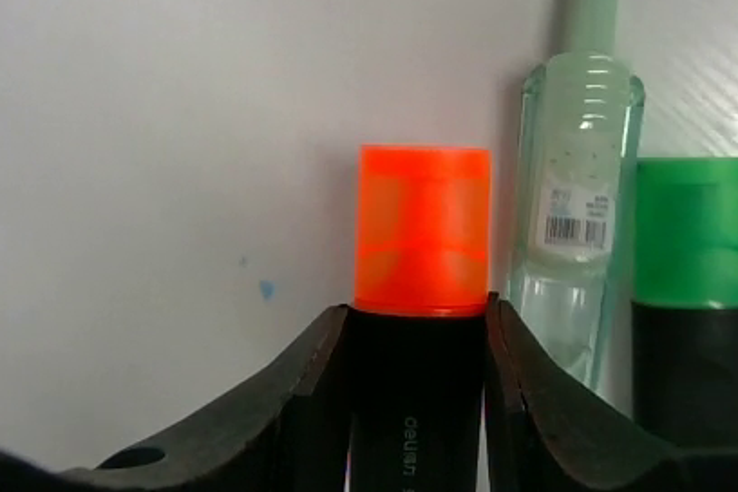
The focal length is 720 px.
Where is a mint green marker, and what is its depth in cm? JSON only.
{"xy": [583, 100], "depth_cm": 15.6}
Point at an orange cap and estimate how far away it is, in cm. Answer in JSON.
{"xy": [424, 203], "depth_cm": 13.2}
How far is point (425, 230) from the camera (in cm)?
13.2
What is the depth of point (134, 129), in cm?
17.5
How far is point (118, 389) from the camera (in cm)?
17.8
